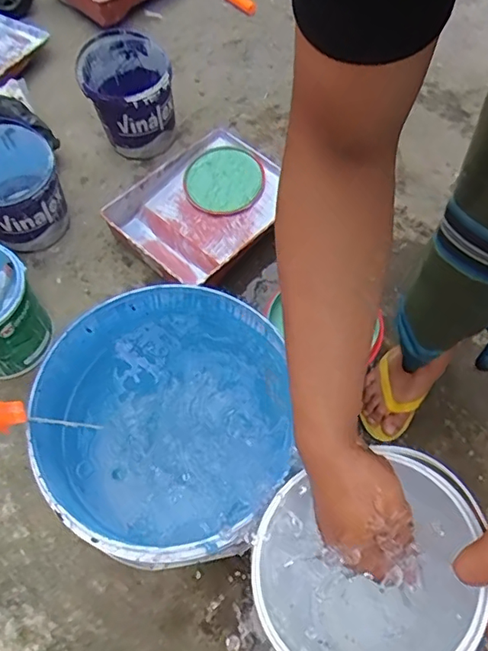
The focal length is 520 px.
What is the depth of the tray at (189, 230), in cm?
109.2
